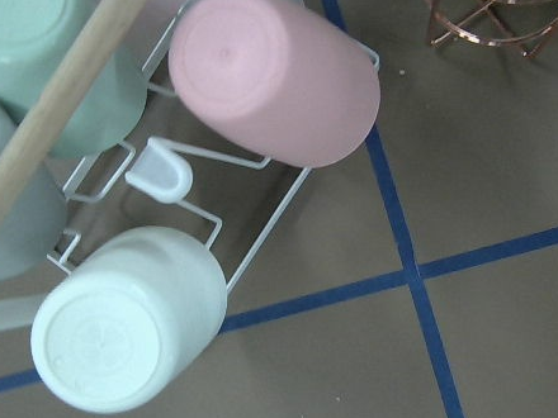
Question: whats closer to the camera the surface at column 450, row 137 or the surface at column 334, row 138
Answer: Weighing the surface at column 450, row 137 against the surface at column 334, row 138 for camera distance, the nearer is the surface at column 334, row 138.

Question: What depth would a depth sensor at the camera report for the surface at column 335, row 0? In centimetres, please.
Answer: The distance between the lens and the surface at column 335, row 0 is 38.1 cm.

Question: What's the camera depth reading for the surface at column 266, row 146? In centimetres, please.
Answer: The surface at column 266, row 146 appears at a camera distance of 26.5 cm.

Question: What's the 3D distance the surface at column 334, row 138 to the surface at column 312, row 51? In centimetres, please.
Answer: A string stretched from the surface at column 334, row 138 to the surface at column 312, row 51 would measure 5.1 cm.

